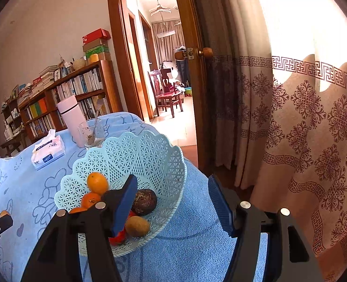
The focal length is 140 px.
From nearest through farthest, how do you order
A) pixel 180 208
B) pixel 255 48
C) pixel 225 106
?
pixel 180 208
pixel 255 48
pixel 225 106

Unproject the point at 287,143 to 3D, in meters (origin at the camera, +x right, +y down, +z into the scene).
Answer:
(0.468, 0.011, 0.452)

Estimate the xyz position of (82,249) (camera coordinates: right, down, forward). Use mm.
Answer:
(-98, 118, 98)

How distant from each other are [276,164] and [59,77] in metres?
1.87

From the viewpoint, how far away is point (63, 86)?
1092mm

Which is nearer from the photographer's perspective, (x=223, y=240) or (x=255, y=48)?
(x=223, y=240)

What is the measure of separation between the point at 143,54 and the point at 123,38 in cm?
135.1

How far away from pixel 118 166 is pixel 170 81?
309.9 centimetres

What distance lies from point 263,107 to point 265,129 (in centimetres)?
12.6

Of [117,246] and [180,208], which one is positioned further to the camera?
[180,208]

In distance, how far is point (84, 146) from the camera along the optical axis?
35.1cm

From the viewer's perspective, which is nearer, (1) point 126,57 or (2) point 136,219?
(2) point 136,219

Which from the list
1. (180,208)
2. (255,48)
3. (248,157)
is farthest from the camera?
(248,157)

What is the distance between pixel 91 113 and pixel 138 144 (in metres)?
1.28

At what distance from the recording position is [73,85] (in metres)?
1.10

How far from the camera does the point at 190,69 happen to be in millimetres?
581

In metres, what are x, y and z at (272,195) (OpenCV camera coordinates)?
(0.527, 0.285, 0.584)

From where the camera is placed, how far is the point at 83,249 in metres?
0.10

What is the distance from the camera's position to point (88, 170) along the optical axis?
0.23 m

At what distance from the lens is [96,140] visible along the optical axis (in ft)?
1.15

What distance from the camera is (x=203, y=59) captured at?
69.1cm

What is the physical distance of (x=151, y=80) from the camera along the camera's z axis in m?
2.59

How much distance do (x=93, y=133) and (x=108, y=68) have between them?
1.04m
